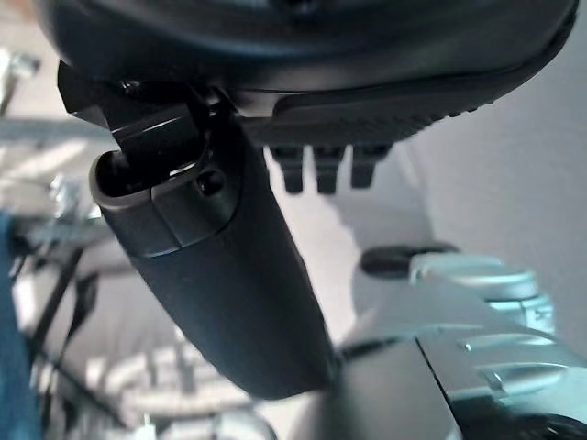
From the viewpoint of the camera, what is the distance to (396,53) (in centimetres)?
4.9

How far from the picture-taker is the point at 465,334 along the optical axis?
23.1 centimetres

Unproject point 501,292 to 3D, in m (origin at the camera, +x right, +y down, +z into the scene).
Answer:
(0.201, 0.061, 0.268)

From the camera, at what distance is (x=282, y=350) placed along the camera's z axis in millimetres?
89

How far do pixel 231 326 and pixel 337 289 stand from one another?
0.539 m

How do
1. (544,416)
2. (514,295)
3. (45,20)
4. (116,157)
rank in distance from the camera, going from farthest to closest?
(514,295)
(544,416)
(116,157)
(45,20)

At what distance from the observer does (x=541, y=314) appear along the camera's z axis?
31.7cm

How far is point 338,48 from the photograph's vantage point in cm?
4.7

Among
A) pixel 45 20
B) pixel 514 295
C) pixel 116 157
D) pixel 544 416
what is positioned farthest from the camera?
pixel 514 295

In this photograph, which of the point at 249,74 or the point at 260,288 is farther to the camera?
the point at 260,288

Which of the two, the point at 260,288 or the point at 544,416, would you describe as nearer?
the point at 260,288

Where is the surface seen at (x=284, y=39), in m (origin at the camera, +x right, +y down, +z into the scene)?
(-0.001, -0.031, 0.045)

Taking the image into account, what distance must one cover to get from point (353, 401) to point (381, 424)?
20 millimetres

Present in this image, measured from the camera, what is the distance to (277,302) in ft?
0.263

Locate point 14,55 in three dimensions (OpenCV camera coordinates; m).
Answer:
(-0.941, -0.589, 0.907)

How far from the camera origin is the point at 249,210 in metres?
0.066

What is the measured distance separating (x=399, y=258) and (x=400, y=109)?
54.1 cm

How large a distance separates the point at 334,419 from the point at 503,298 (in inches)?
8.08

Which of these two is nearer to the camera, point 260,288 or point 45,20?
point 45,20

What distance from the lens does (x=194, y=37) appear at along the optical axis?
44mm

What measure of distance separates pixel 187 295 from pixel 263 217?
27mm

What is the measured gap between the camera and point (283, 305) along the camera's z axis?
0.083 metres

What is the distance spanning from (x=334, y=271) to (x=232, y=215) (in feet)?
1.818
